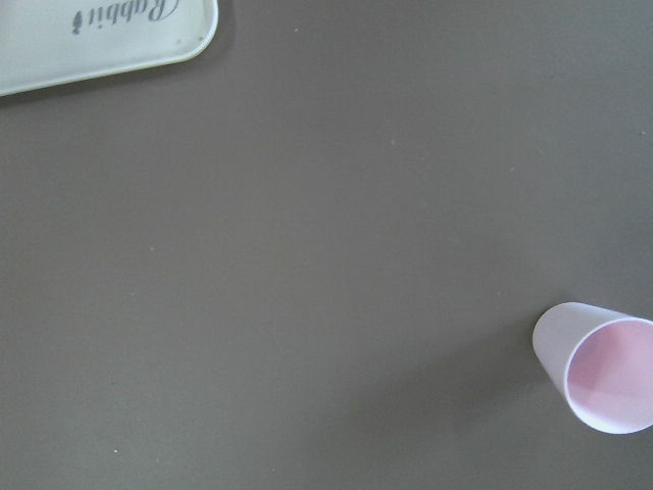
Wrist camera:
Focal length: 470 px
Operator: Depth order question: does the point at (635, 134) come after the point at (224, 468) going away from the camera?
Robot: no
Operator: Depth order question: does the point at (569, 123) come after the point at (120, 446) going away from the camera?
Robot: no
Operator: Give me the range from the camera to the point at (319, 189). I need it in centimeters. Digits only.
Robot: 37.8
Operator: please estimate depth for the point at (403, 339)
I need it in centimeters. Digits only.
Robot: 39.2
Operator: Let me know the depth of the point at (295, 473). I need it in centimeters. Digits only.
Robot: 41.4
